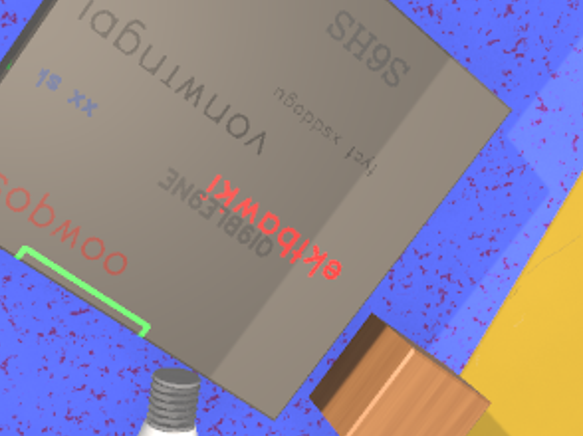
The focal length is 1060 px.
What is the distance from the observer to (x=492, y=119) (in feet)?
0.934

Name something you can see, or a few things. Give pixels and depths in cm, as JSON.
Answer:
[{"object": "box", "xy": [215, 129], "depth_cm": 26.2}, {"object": "block", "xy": [397, 401], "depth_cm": 28.5}]

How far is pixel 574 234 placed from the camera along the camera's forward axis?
327 millimetres

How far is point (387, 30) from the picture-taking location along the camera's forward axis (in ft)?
0.886

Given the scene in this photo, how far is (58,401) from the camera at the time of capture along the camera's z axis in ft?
0.948

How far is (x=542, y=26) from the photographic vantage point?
0.306 metres

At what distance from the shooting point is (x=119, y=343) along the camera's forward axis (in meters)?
0.290

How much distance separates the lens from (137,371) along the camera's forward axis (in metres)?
0.294

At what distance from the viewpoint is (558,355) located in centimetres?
33.6
